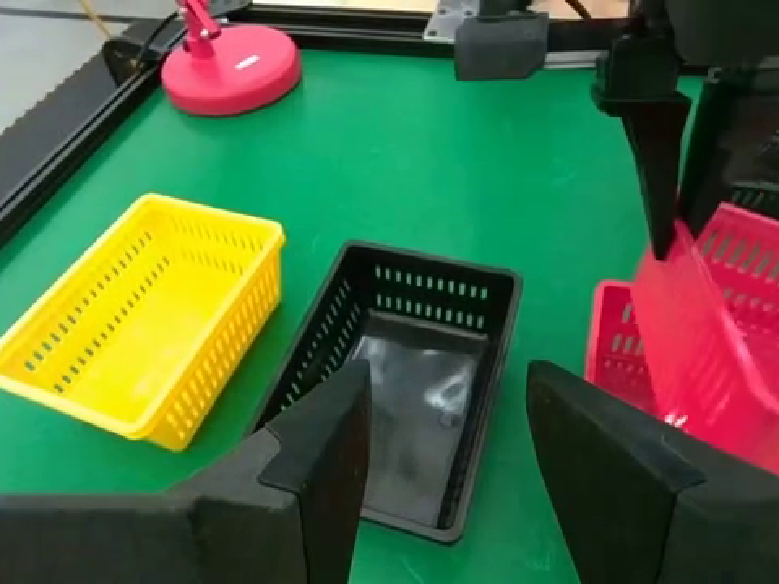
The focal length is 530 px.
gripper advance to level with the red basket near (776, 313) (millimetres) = 148
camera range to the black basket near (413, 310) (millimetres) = 347
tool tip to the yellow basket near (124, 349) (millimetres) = 306
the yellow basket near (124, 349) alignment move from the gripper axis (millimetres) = left: 194 and down: 96
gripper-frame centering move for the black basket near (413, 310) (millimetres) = left: 3 and down: 72
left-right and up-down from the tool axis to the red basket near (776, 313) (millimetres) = right: 179 and down: 42
